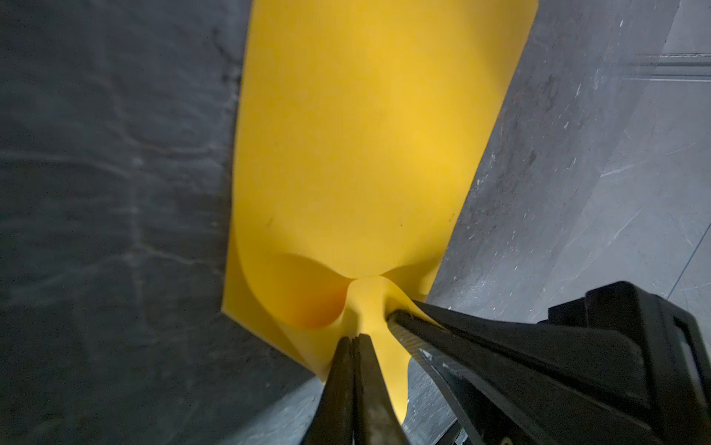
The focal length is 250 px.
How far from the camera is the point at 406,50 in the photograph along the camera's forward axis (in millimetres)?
64

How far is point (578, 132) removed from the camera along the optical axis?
9.38 inches

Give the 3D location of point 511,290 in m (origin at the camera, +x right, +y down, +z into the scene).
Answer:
(0.191, 0.091, 0.302)

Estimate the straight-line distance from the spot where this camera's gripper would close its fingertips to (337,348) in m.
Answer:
0.012

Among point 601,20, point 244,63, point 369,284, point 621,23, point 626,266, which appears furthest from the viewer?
point 626,266

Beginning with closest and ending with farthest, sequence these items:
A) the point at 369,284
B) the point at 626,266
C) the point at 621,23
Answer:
the point at 369,284 < the point at 621,23 < the point at 626,266

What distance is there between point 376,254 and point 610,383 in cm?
7.9

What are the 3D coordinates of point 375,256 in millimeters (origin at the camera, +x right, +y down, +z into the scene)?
(8, 15, 87)

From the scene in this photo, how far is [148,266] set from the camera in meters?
0.044

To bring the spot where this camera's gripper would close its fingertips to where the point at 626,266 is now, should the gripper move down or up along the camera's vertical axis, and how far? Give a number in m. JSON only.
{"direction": "down", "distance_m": 0.064}

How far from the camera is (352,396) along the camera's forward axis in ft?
0.220

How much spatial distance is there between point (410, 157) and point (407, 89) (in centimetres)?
1.9

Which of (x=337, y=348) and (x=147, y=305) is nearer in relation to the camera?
(x=147, y=305)

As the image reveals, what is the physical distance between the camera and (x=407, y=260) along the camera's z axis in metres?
0.103

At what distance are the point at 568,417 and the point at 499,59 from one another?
11.3 centimetres

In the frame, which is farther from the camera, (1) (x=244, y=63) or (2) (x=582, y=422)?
(2) (x=582, y=422)

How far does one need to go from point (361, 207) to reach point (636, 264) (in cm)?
76.5

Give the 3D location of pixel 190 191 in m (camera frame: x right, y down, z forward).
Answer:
(-0.029, -0.003, 0.044)

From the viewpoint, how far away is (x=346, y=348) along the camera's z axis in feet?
0.274

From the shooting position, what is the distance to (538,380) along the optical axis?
79 millimetres

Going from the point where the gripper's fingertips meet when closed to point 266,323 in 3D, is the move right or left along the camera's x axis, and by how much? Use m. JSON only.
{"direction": "left", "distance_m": 0.023}

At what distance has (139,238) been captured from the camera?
4.2cm

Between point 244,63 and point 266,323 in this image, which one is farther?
point 266,323

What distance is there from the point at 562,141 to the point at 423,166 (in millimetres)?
197

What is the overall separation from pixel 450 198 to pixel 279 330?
8.3 cm

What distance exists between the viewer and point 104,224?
38 millimetres

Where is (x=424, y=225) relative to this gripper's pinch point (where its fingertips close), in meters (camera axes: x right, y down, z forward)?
(0.030, -0.045, 0.008)
